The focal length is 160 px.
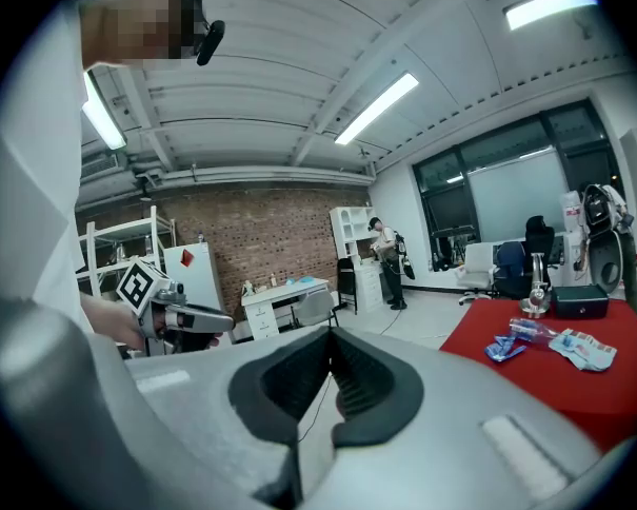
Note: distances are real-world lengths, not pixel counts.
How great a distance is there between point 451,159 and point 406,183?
0.968 metres

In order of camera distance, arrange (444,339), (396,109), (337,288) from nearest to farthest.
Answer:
(444,339), (396,109), (337,288)

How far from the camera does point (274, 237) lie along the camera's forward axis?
2.527 meters

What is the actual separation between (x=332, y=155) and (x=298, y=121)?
3.459 feet

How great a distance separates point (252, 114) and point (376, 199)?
2.878 m

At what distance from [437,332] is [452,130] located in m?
2.954

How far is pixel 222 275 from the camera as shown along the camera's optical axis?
215.4cm

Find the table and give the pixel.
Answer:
(576, 378)

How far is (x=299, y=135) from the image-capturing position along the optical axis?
6.358 feet

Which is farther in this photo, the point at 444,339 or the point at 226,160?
the point at 226,160

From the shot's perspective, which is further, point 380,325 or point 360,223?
point 360,223

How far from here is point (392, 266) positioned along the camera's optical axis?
7.900 ft

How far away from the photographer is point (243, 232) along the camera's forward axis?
231.2cm

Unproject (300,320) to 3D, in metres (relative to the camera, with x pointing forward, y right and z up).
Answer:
(1.708, -0.203, -0.734)

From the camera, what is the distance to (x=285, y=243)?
102.69 inches

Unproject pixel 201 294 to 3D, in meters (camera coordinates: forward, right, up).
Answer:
(1.531, -1.287, -0.441)

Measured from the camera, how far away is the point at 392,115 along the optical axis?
1.652 m

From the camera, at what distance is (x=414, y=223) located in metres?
2.699
